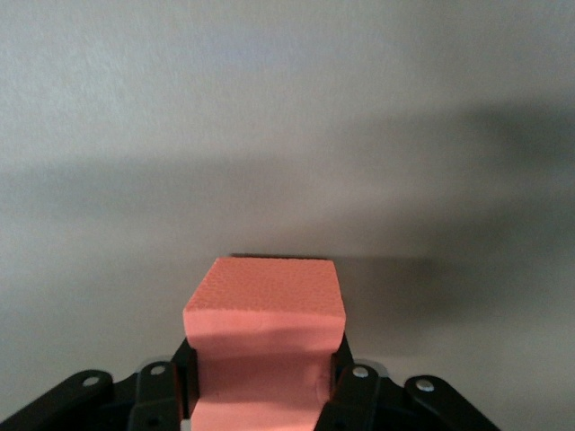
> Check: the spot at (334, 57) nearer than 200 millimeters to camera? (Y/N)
Y
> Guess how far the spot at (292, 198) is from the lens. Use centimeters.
16.9 centimeters
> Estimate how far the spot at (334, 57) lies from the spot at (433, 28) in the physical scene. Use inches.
1.7 inches
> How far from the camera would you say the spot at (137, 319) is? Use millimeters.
196 millimeters
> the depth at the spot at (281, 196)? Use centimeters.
16.9 centimeters
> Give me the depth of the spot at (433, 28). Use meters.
0.144 meters
